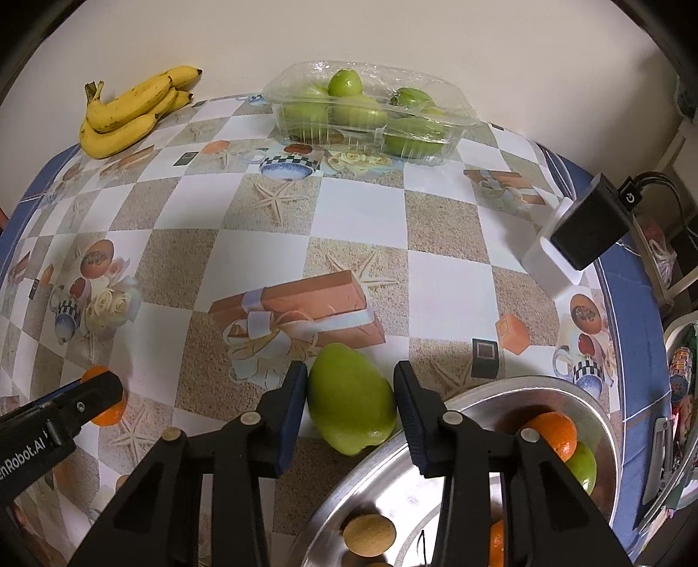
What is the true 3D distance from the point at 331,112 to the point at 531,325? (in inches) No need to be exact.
9
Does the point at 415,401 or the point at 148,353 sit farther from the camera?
point at 148,353
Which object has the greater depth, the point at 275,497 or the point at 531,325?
point at 531,325
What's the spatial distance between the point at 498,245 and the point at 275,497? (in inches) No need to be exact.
9
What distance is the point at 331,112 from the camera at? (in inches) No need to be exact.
7
